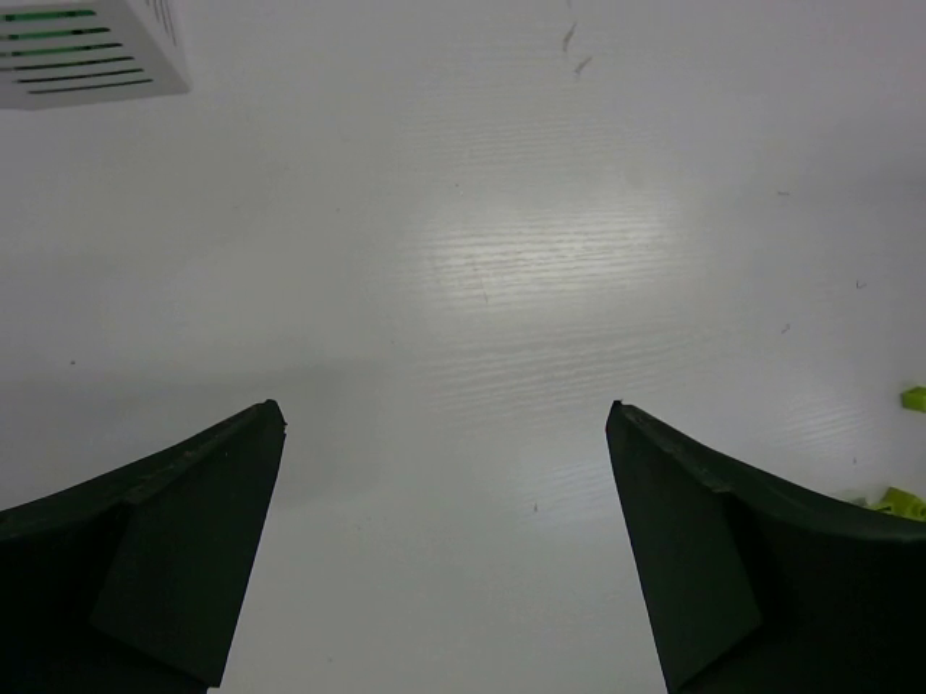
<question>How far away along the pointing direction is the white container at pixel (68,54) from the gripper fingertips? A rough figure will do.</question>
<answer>14 centimetres</answer>
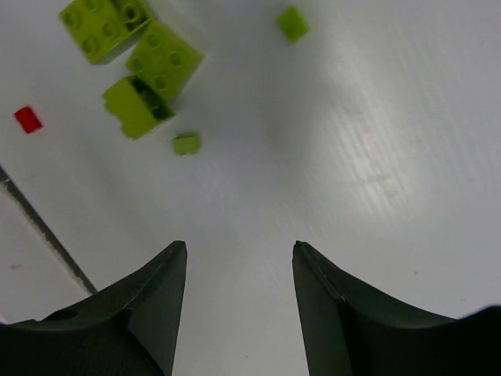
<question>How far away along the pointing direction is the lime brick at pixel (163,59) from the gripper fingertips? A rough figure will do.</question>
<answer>11 centimetres</answer>
